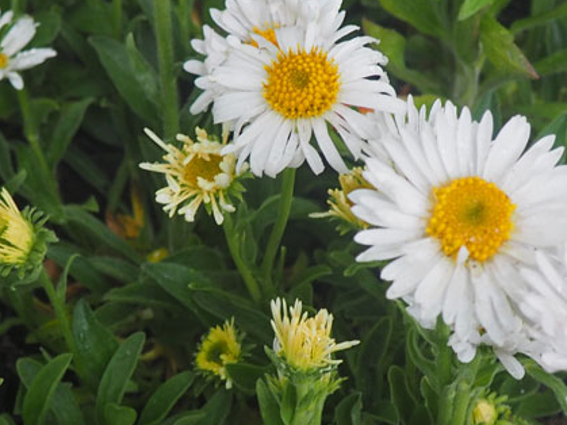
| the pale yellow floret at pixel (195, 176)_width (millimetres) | 20 |
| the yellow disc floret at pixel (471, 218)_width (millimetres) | 13 |
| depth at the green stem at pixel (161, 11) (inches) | 11.4 |
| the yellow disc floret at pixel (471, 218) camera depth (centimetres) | 22.9 |
